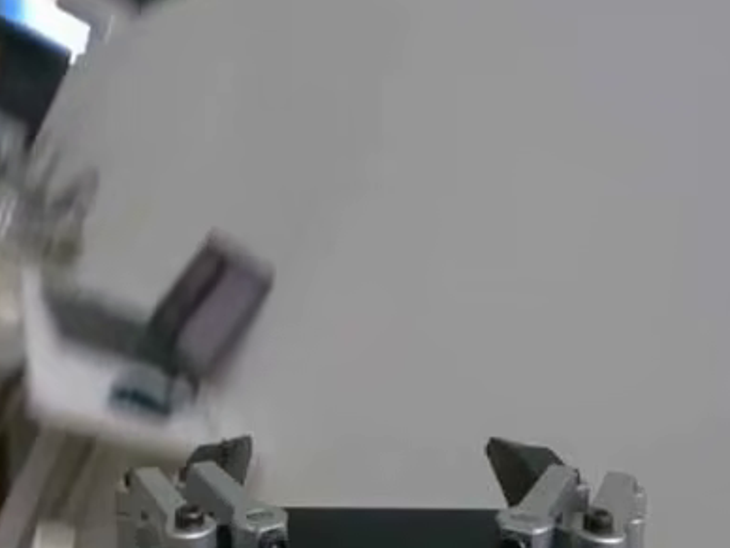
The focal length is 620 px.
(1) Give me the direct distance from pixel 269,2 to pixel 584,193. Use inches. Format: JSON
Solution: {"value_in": 38.4}
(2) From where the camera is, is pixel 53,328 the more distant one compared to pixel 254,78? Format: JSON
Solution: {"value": false}
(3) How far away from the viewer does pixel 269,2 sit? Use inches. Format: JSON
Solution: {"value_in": 53.9}
